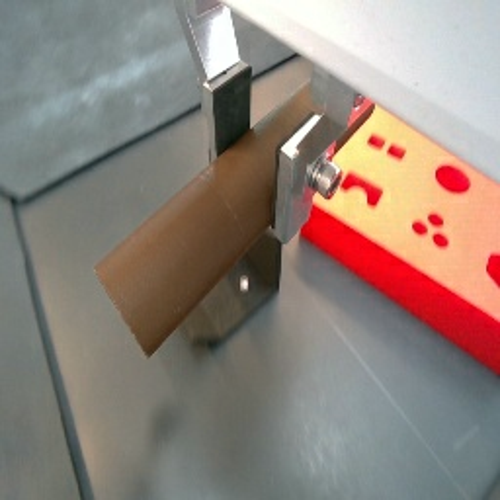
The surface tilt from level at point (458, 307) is 88°.
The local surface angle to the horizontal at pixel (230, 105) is 87°.
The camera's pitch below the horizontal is 52°.
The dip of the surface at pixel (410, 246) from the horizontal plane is 0°.
